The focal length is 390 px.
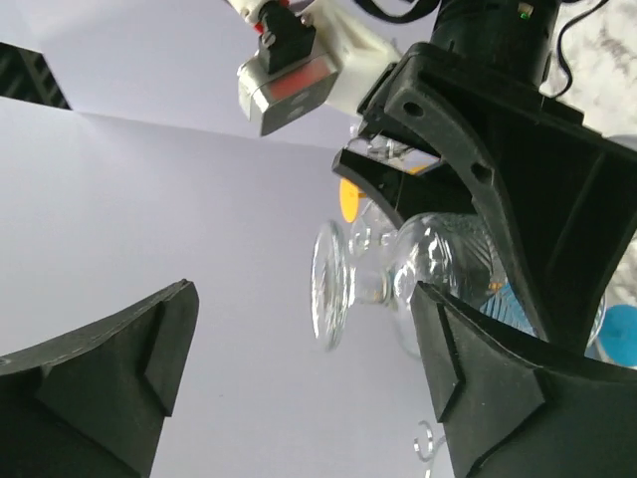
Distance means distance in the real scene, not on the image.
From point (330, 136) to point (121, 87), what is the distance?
1.644 feet

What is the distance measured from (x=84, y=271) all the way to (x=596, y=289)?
835 mm

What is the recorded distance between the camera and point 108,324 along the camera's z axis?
100mm

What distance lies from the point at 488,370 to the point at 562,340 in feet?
0.26

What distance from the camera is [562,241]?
0.476 ft

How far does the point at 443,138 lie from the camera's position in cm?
13.9

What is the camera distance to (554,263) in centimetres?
14.5

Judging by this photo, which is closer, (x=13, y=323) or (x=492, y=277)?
(x=492, y=277)

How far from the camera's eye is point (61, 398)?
0.246ft

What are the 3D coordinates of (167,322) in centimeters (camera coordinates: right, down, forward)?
(-4.9, 2.5, 12.5)

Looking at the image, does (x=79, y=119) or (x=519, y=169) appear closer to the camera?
(x=519, y=169)

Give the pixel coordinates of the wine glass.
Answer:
[398, 274]

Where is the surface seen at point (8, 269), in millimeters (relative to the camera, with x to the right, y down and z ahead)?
(-592, 48, 729)

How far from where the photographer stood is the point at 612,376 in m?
0.06

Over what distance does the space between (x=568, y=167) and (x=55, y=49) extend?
98.8 centimetres

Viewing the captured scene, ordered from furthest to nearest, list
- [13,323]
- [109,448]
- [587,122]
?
[13,323], [587,122], [109,448]

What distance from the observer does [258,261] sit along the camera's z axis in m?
0.84

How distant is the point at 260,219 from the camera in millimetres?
896
